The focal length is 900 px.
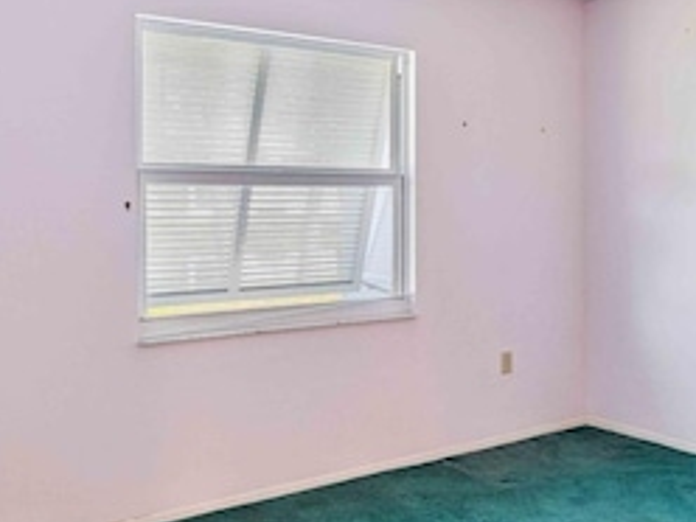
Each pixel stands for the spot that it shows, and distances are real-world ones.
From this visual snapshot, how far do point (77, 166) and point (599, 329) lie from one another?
277 cm

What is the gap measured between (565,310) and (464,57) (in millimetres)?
1439

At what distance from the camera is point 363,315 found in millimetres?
3986

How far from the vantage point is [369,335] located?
402 centimetres

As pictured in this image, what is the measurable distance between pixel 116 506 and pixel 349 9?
2.19 m

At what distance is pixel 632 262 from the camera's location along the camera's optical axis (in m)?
4.48

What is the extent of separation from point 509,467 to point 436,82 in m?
1.79

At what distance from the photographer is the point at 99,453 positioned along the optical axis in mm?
3359

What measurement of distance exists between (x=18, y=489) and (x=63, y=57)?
4.87 ft

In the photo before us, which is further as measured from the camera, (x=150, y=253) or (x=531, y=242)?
(x=531, y=242)

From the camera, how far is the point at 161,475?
3.49 meters

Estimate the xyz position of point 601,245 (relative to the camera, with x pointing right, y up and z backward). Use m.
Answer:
(1.34, 0.08, -4.65)

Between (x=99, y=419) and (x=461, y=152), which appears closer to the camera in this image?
(x=99, y=419)

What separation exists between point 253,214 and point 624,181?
1.94 m

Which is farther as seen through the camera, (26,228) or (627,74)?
(627,74)

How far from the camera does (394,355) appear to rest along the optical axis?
410cm

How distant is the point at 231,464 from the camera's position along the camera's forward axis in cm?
365

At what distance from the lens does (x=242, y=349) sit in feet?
12.1

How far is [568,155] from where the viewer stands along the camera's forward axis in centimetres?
466

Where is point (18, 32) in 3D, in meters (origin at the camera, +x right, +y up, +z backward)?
(-1.10, 0.78, -3.12)

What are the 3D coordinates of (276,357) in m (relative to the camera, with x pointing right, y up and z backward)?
(-0.28, -0.39, -3.76)
